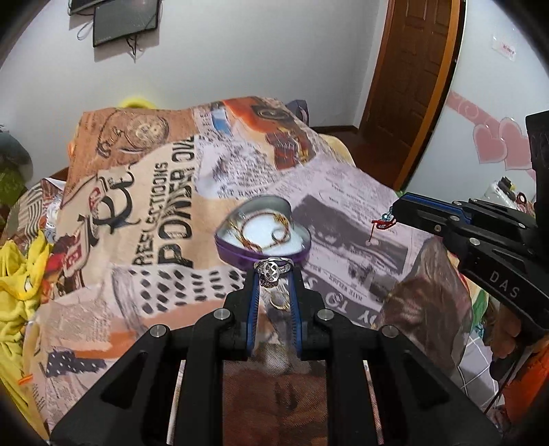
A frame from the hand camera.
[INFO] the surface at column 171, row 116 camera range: 0.612 m.
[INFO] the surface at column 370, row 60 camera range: 1.490 m.
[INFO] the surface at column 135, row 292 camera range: 0.149 m.
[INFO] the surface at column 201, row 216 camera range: 0.256 m.
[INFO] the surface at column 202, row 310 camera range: 0.162 m.
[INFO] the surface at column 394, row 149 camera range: 1.705 m.
